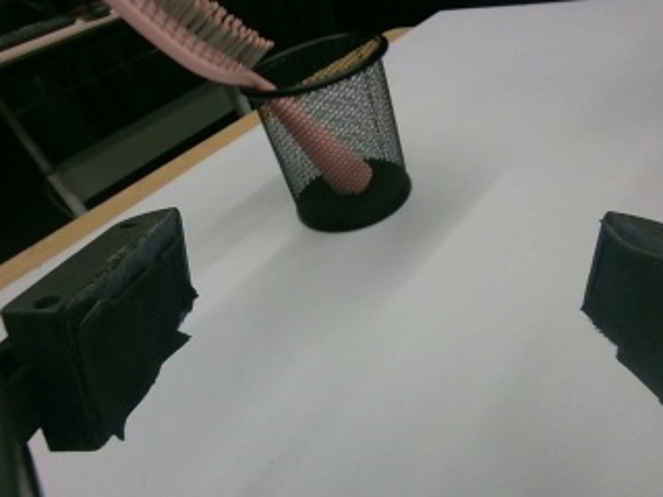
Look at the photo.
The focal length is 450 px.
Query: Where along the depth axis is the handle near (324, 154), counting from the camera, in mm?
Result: That's 263 mm.
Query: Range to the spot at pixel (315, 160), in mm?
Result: Maybe 266 mm.
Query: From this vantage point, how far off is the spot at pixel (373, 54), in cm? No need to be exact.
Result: Depth: 24 cm.
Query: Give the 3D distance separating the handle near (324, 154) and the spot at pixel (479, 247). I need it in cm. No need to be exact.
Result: Around 10 cm.
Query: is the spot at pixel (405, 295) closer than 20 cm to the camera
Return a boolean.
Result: false
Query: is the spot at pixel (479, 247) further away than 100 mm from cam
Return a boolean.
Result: true
